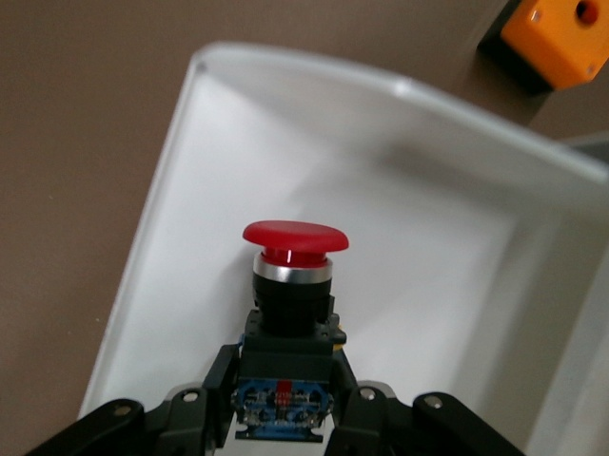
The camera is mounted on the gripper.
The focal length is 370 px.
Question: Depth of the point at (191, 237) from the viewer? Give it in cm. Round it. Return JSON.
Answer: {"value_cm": 17}

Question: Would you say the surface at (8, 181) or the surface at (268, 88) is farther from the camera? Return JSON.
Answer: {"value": "surface at (8, 181)"}

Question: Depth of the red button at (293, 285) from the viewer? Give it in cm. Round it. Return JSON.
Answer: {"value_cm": 12}

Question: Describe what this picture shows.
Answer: A black robotic gripper holds a red mushroom-head push button over a white bin on a brown surface, with part of an orange and black box in the top right corner.

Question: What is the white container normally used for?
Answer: It is normally used for holding or storing things.

